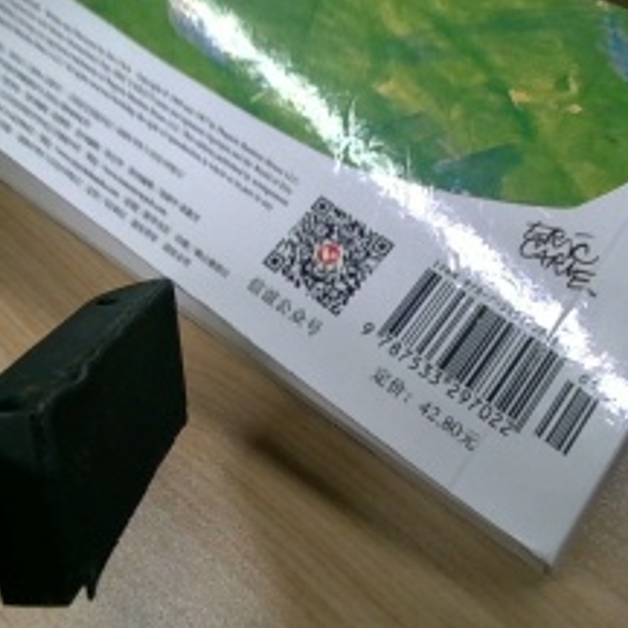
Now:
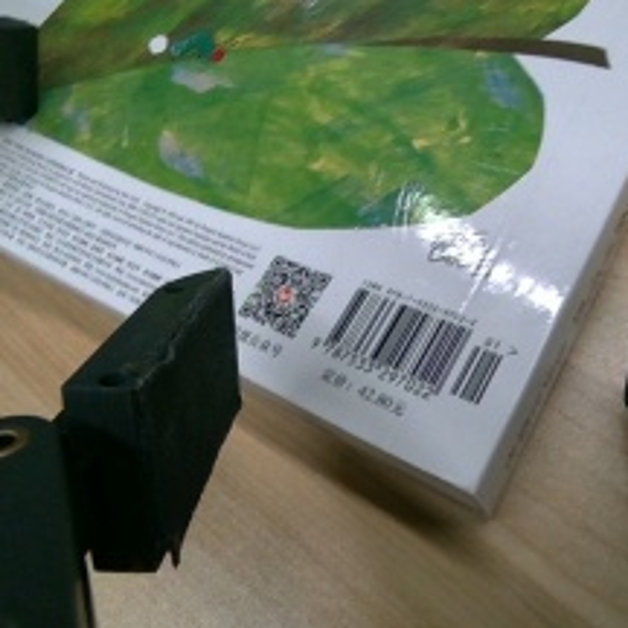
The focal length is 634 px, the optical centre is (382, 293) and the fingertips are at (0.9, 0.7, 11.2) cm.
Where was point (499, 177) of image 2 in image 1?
[612, 169]
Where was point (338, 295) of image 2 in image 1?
[401, 271]
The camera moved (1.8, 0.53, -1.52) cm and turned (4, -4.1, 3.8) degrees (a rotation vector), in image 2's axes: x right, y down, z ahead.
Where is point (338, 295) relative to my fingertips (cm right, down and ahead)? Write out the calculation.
Match in image 1: (401, 271)
Lens distortion: small
Without the rotation = (401, 271) rotated by (-4, 4.1, -3.8) degrees = (447, 313)
Shift in x = 447 - 338 = 109 px
Pixels from centre = 447 - 382 = 65 px
Depth = (focal length × move right - pixels from centre × move ahead) / shift = (634 × 1.8 - 65 × (-1.52)) / 109 = (1141.2 - (-98.8)) / 109 = 1240 / 109 = 11.4 cm
Right of the camera = (x - centre x) × depth / focal length = (338 - 382) × 11.4 / 634 = -0.8 cm
Down from the camera = (y - centre y) × depth / focal length = (295 - 293) × 11.4 / 634 = 0.0 cm
From the fingertips = (right, down, depth) - fingertips = (-0.8, 0.0, 11.4) - (0.9, 0.7, 11.2) = (-1.7, -0.7, 0.2) cm
Between the fingers? yes
